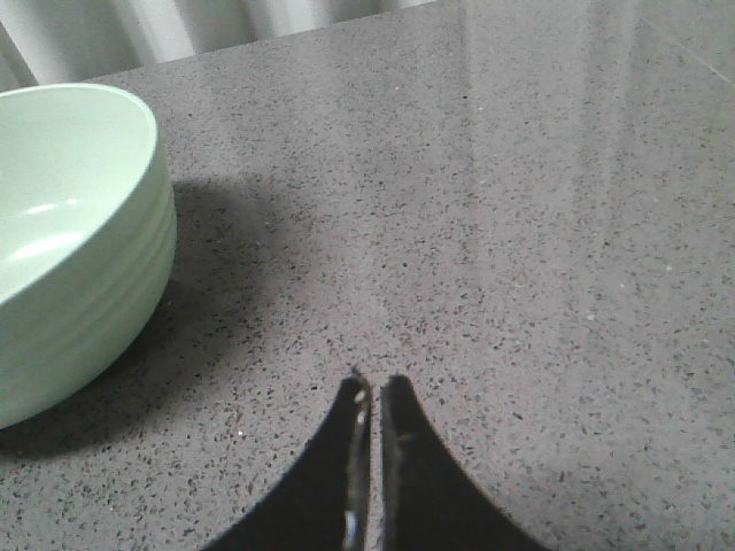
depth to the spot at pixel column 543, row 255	29.4 centimeters.
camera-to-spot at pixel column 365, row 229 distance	33.3 centimeters.
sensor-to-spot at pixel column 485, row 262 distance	29.7 centimeters.
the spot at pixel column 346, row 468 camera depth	8.0 centimeters.
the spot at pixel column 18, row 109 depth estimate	31.2 centimeters.
